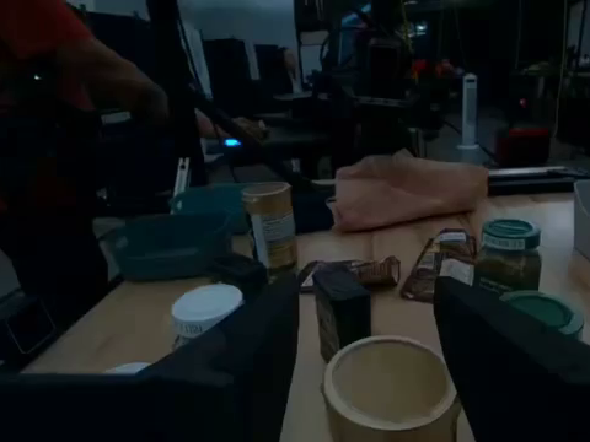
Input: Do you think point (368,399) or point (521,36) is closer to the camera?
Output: Point (368,399)
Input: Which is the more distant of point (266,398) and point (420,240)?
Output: Point (420,240)
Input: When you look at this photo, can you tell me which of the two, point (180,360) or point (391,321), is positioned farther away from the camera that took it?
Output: Point (391,321)
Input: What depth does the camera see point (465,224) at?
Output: 23.0 inches
